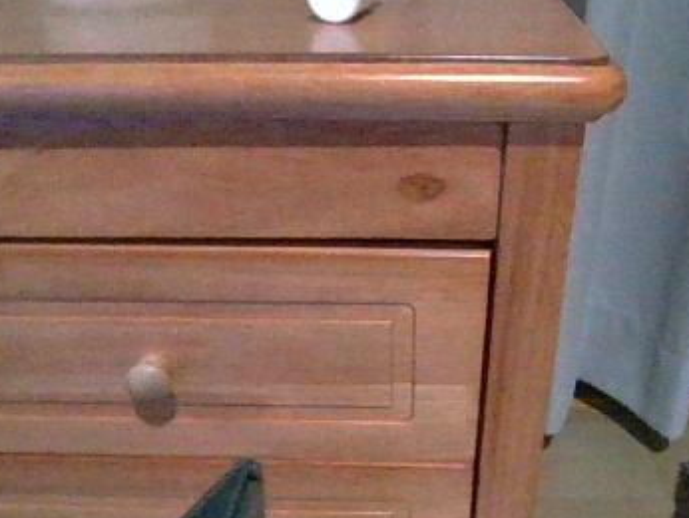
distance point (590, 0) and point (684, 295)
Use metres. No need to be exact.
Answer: about 0.31 metres
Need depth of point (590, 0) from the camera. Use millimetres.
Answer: about 661 millimetres
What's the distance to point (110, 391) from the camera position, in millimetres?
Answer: about 480 millimetres
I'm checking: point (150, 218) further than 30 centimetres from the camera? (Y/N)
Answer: Y
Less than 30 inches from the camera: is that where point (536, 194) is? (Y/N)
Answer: Y
